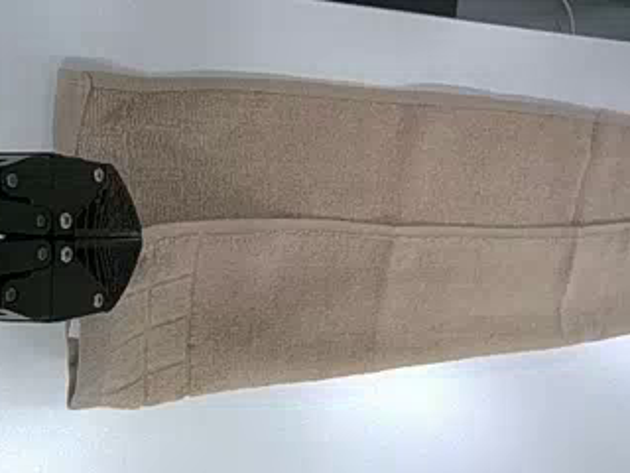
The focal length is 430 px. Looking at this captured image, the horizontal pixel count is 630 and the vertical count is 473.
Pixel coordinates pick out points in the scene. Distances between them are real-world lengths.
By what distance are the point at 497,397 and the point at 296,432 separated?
20.6cm

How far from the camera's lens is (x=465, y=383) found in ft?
1.308

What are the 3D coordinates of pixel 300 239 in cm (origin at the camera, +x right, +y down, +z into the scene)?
(-1.1, 0.2, 29.4)

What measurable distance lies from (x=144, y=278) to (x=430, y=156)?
217 millimetres

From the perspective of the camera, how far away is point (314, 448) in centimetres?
34.9

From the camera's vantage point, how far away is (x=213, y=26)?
0.244 meters

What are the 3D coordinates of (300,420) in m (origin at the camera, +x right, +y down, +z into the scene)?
(-0.012, 0.145, 0.336)

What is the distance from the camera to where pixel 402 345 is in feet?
1.171

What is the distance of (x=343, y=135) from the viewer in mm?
290

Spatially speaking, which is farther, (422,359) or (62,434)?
(422,359)

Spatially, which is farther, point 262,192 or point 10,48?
point 262,192

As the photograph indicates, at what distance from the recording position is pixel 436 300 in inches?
14.08

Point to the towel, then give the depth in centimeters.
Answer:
(304, 296), 30.9 centimeters

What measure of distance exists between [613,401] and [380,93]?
450mm

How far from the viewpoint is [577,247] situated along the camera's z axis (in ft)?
1.337

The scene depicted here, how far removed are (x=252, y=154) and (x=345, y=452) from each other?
0.260 meters

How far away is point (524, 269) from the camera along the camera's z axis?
38.7 cm

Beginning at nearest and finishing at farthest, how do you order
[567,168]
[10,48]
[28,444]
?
1. [10,48]
2. [28,444]
3. [567,168]
